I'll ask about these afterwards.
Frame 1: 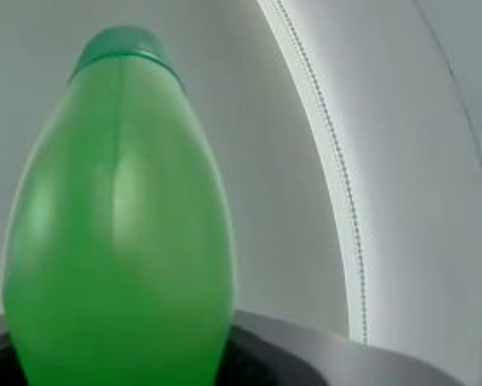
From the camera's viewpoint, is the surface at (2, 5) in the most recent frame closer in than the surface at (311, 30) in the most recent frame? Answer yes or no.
no
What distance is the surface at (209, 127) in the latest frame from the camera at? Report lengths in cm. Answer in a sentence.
The distance from the camera to the surface at (209, 127) in the latest frame comes out to 32.8 centimeters.
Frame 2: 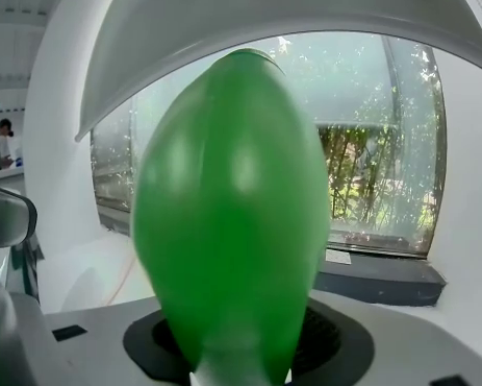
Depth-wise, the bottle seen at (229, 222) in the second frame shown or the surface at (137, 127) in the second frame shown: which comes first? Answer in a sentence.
The bottle seen at (229, 222) in the second frame shown and the surface at (137, 127) in the second frame shown differ in depth, and the closer of them is the bottle seen at (229, 222) in the second frame shown.
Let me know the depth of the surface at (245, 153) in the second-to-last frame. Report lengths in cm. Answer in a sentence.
The surface at (245, 153) in the second-to-last frame appears at a camera distance of 32.6 centimeters.
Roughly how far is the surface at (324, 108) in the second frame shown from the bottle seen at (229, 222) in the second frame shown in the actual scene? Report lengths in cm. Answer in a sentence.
The segment joining the surface at (324, 108) in the second frame shown and the bottle seen at (229, 222) in the second frame shown has a length of 39.0 centimeters.
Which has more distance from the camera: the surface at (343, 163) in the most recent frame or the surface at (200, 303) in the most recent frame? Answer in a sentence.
Between the surface at (200, 303) in the most recent frame and the surface at (343, 163) in the most recent frame, the greater distance from the camera belongs to the surface at (343, 163) in the most recent frame.
